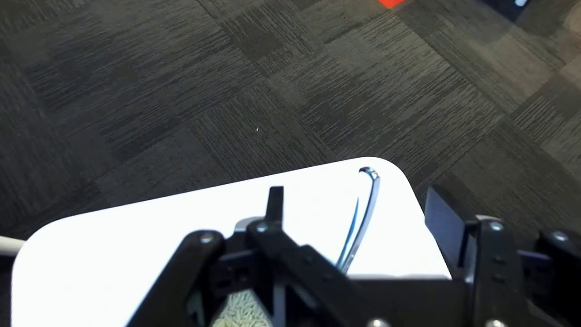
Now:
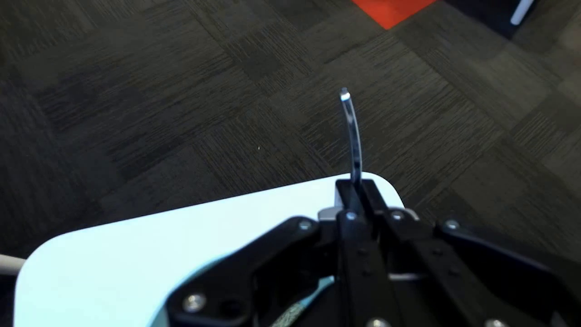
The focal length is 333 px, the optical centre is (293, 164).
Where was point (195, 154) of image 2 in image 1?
[193, 135]
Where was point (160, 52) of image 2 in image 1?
[155, 28]
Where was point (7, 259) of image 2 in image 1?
[6, 240]
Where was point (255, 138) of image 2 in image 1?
[254, 119]
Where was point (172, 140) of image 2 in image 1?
[169, 120]
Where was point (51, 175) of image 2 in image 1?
[44, 155]
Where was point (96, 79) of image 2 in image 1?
[89, 56]
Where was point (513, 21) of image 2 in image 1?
[517, 2]
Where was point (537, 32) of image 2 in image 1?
[541, 14]
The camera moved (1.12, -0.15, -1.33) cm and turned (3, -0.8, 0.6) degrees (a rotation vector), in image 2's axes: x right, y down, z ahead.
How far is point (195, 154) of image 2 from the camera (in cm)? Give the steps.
Match in image 1: (193, 135)
Lens distortion: small
Without the rotation = (193, 135) rotated by (-3, 0.8, -0.6) degrees = (198, 154)
Disparity in x = 198 - 195 = 3 px, too small to triangulate
Depth: about 108.1 cm
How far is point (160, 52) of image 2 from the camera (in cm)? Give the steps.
Match in image 1: (155, 28)
Lens distortion: small
Without the rotation = (155, 28) rotated by (-3, 0.8, -0.6) degrees = (162, 50)
Disparity in x = 162 - 160 = 2 px, too small to triangulate
Depth: about 125.2 cm
